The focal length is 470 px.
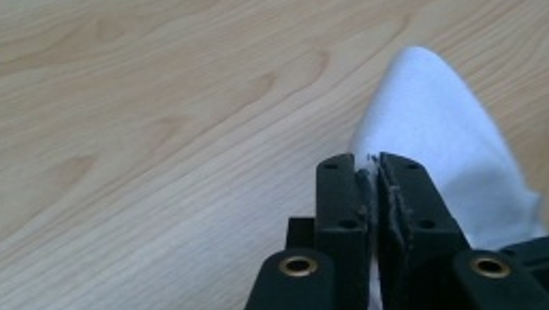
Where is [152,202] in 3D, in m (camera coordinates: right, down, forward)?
(-0.042, 0.017, 0.167)

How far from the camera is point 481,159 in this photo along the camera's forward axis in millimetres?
156

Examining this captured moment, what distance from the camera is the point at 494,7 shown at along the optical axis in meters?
0.277

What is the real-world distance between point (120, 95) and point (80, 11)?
0.174 ft

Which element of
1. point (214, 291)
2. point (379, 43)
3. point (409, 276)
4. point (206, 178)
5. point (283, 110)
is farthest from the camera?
point (379, 43)

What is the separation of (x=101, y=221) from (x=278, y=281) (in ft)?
0.364

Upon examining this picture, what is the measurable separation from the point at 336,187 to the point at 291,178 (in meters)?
0.093

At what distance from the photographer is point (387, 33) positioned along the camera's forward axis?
245 millimetres

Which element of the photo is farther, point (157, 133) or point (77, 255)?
point (157, 133)

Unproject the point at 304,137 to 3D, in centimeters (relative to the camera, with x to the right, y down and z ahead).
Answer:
(1.3, -0.7, 19.4)

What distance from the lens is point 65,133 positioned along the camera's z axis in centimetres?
17.9

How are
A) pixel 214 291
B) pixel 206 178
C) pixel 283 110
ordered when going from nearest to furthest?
pixel 214 291, pixel 206 178, pixel 283 110

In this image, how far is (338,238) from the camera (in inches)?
2.94

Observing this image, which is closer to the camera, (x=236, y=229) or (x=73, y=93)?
(x=236, y=229)

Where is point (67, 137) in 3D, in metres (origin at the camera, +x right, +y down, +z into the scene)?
(-0.075, -0.006, 0.178)

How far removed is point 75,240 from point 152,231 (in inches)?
0.93

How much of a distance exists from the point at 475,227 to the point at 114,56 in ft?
0.528

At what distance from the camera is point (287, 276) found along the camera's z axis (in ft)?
0.219

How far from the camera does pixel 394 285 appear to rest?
0.252 feet

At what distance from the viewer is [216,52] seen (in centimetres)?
21.6

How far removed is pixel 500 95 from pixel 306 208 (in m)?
0.129

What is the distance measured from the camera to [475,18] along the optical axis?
0.875ft

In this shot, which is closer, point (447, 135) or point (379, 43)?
point (447, 135)
